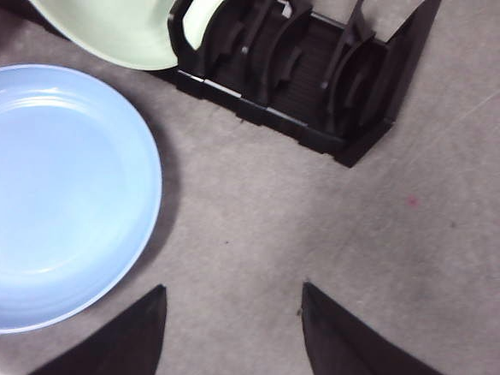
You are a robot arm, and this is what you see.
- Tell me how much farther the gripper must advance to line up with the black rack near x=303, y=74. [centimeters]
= 25.0
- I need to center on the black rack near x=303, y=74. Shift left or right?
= right
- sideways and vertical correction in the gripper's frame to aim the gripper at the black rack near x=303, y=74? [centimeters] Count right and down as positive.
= (6.1, -5.5)
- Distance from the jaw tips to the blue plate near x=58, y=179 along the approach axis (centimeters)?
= 18.4
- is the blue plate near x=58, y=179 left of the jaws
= Yep.
